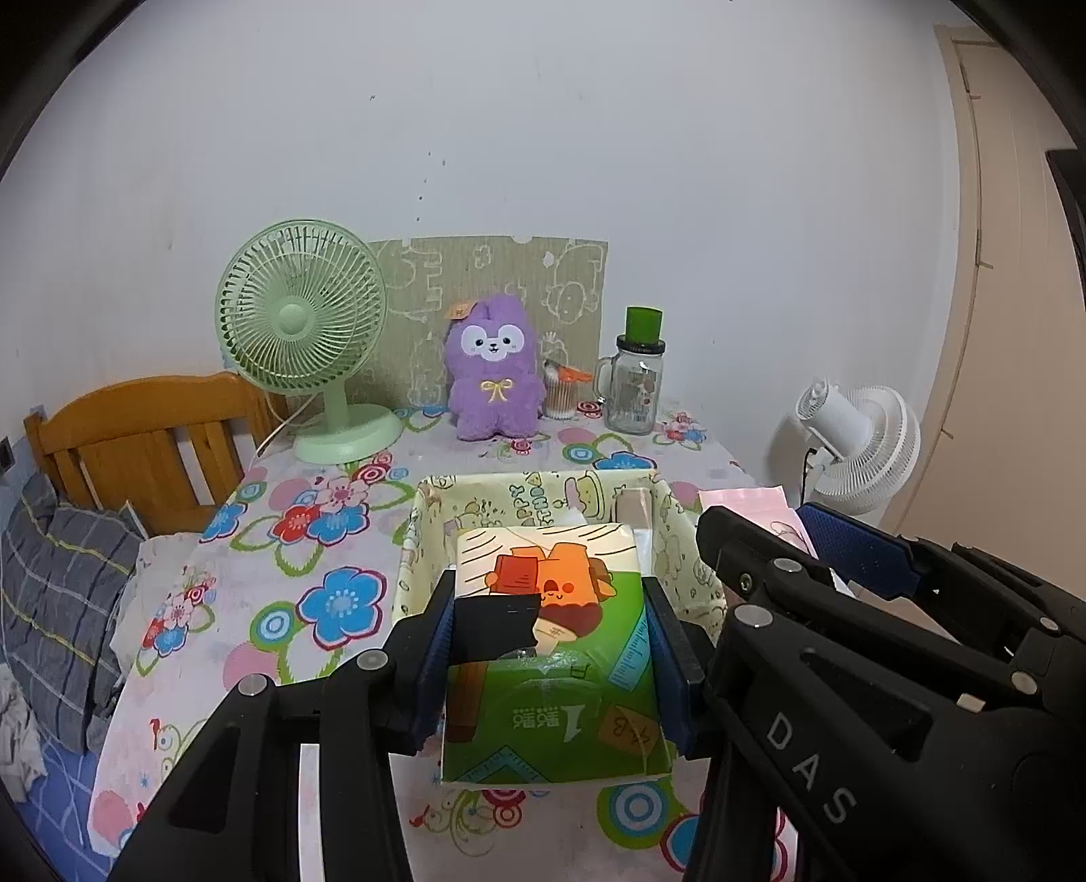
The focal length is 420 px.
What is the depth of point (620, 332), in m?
0.675
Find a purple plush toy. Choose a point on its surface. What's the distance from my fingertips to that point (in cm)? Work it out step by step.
Where the fingertips would meet: pixel (546, 583), depth ≈ 13.1 cm
Purple plush toy: pixel (495, 396), depth ≈ 55.6 cm
Ahead = object depth - fingertip depth = 55.6 - 13.1 = 42.5 cm
Right of the fingertips ≈ -6.9 cm
Down from the fingertips ≈ -14.0 cm
Total distance = √(ahead² + right² + down²) = √(42.5² + (-6.9)² + (-14.0)²) = 45.3 cm
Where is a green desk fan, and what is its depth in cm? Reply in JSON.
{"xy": [299, 304], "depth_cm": 36.2}
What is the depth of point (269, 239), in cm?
32.2
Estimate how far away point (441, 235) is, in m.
0.547
